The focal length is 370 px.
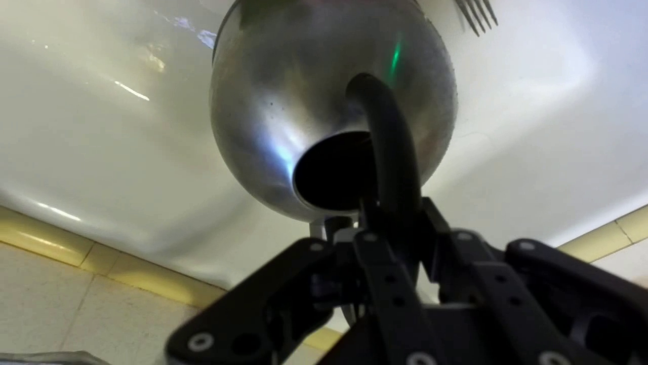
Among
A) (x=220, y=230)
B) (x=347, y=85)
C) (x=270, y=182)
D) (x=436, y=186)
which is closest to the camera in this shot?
(x=347, y=85)

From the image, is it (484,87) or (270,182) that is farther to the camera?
(484,87)

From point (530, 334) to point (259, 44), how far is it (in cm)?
15.8

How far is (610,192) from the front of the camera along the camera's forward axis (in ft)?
1.19

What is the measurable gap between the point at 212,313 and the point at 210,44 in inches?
14.08

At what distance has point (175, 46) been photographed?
0.39 m

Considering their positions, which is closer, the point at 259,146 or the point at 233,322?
the point at 233,322

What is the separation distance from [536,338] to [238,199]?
41.8 cm

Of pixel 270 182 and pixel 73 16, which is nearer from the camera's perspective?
pixel 270 182

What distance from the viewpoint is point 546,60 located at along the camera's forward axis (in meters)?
0.40

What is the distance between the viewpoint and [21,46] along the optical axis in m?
0.37

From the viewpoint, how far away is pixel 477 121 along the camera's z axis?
0.46 m

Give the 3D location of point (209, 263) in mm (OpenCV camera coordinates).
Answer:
(-127, 86, 401)

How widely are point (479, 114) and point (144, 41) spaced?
38.5 centimetres

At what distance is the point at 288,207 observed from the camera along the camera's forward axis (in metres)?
0.22

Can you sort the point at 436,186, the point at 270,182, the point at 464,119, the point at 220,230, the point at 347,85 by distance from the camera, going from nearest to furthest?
1. the point at 347,85
2. the point at 270,182
3. the point at 220,230
4. the point at 464,119
5. the point at 436,186

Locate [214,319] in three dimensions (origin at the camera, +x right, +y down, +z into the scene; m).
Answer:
(-0.027, 0.032, 0.089)

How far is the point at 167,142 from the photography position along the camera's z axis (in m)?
0.43

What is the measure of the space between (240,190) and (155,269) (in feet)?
0.45

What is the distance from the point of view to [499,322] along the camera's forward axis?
3.19 inches

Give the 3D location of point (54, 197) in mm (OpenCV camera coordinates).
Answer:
(-241, 12, 329)

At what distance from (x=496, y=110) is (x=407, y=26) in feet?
1.04

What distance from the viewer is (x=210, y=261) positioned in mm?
402
